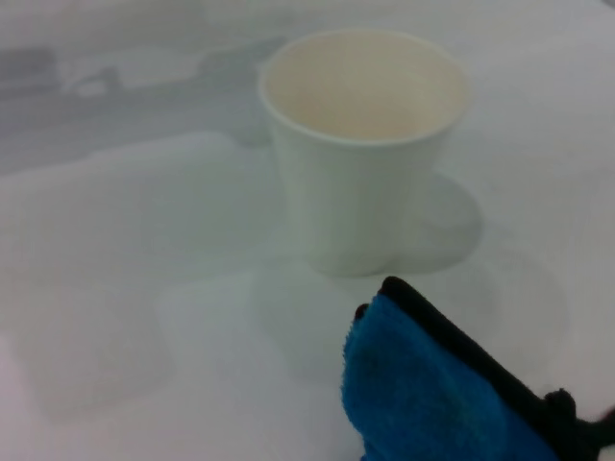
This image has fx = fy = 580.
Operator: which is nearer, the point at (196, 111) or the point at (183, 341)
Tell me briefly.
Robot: The point at (183, 341) is the nearer one.
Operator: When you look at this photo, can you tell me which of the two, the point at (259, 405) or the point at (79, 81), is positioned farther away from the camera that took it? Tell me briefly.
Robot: The point at (79, 81), it's more distant.
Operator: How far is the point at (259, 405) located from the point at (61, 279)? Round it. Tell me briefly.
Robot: About 10 centimetres.
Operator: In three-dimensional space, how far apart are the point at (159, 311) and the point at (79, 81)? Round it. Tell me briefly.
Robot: The distance is about 18 centimetres.
